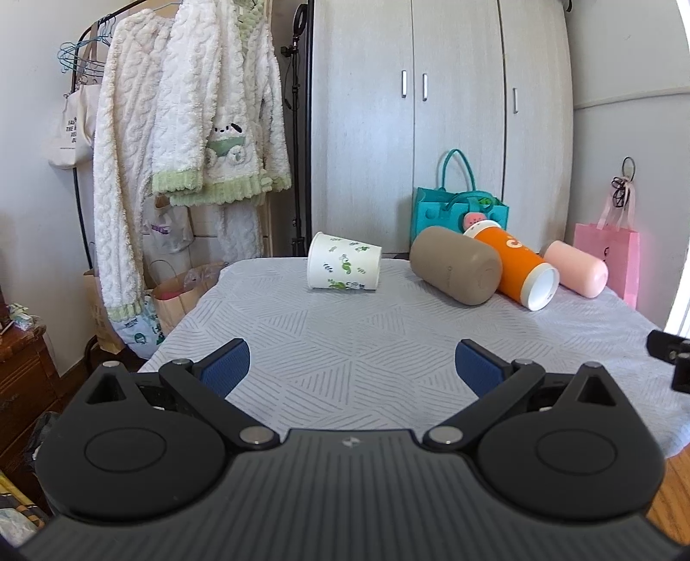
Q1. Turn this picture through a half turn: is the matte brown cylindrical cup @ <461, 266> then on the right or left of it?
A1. Left.

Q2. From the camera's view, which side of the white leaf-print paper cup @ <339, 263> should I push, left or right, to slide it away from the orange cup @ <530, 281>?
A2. Right.

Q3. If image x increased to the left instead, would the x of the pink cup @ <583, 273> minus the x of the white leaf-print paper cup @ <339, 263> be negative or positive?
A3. Negative.

